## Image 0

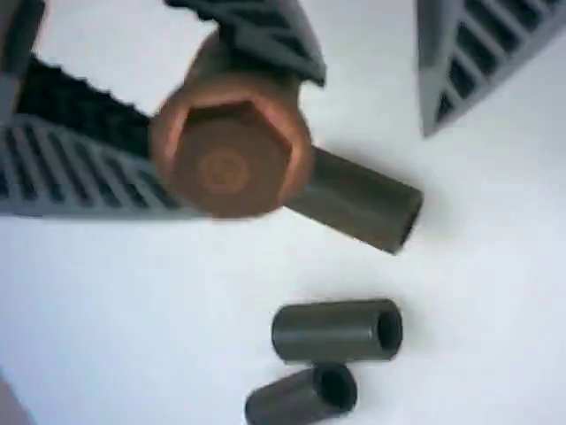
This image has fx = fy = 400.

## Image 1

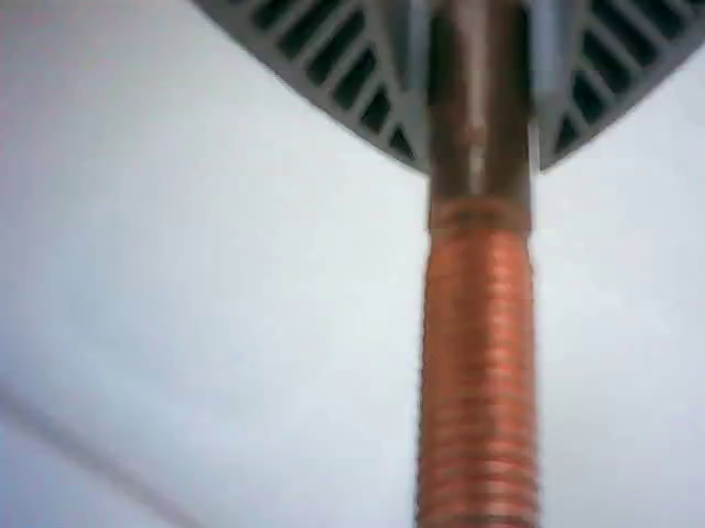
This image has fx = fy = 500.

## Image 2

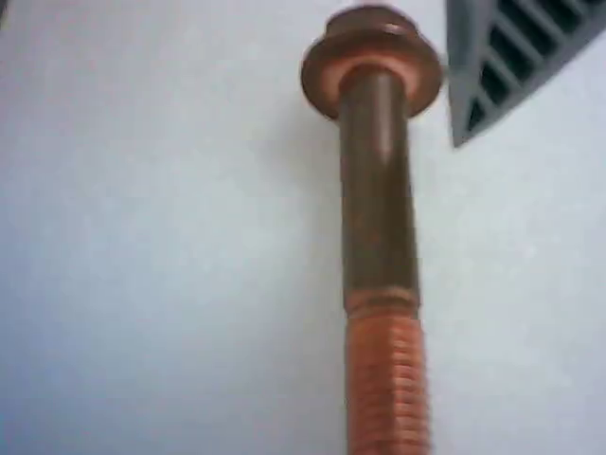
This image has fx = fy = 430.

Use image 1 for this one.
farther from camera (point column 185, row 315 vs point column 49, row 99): point column 185, row 315
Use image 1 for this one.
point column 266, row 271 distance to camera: 18.0 centimeters
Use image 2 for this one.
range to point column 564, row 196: 12.0 centimeters
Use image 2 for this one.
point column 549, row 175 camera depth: 11.9 centimeters
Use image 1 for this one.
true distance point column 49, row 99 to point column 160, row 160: 3.6 centimeters
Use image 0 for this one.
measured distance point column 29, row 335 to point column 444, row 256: 20.8 centimeters
